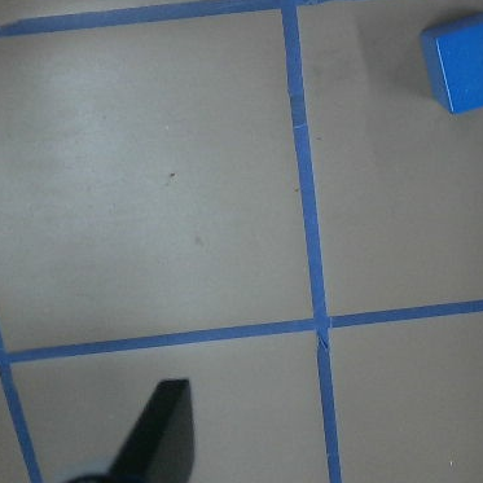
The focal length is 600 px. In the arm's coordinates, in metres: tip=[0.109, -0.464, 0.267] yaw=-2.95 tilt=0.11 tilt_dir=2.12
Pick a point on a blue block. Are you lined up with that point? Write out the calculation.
Blue block: pixel (474, 52)
Where the gripper would land: (328, 170)
Error right in the picture: about 0.086 m
Error up in the picture: about 0.081 m
Picture right, in the arm's axes = (cos(yaw), sin(yaw)) = (cos(-2.95), sin(-2.95)) = (-0.982, -0.190)
Picture up, in the arm's axes = (-sin(yaw), cos(yaw)) = (0.190, -0.982)
Move = error right * picture right + error up * picture up = 0.086 * (-0.982, -0.190) + 0.081 * (0.190, -0.982) = (-0.069, -0.096) m
Goal = tip + move = (0.109, -0.464) + (-0.069, -0.096) = (0.040, -0.560) m
Length of the move = sqrt((-0.069)^2 + (-0.096)^2) = 0.118 m
Lined up (within 0.02 m)? 0.118 >= 0.02, so no
